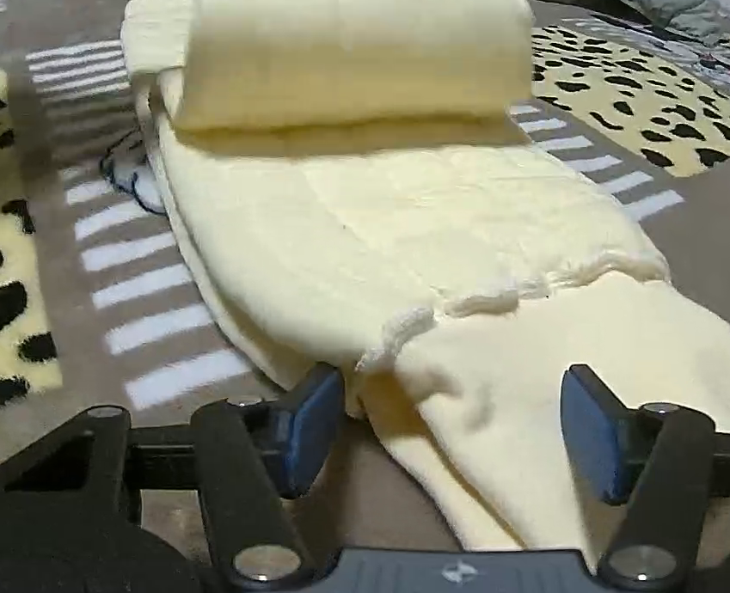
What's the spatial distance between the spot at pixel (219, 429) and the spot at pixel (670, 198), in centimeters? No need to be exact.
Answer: 28 centimeters
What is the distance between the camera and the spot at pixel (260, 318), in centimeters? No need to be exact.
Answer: 16 centimeters
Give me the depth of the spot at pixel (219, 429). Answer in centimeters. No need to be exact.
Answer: 9 centimeters
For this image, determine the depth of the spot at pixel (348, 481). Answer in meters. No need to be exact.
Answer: 0.15 meters
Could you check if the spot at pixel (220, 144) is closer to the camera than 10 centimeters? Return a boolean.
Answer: False
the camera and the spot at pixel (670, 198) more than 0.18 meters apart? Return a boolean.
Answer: True
